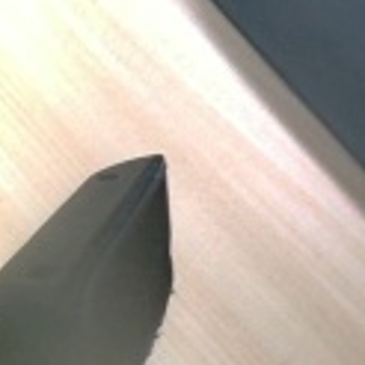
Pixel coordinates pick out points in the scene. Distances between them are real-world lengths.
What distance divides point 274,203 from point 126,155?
0.04m

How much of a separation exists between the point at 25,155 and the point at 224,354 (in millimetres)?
79

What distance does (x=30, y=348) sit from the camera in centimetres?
7.2

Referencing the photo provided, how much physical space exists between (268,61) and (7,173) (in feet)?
0.26

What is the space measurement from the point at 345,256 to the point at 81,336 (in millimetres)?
112

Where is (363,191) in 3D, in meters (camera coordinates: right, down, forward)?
(0.049, 0.003, 0.169)

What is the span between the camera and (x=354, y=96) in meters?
0.17

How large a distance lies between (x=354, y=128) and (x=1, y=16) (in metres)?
0.11

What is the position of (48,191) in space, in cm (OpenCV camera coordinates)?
(-3.6, 0.2, 19.2)

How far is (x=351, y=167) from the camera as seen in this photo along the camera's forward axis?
0.558 feet

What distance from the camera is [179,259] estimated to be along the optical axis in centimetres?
18.2

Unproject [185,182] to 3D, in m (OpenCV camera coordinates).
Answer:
(0.002, 0.000, 0.182)

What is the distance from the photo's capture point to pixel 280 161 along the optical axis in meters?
0.17

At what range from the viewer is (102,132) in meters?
0.19

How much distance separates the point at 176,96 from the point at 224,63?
16mm

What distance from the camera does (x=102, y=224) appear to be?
0.274 feet

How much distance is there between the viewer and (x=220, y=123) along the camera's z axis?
180mm

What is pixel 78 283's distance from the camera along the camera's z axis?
0.07m
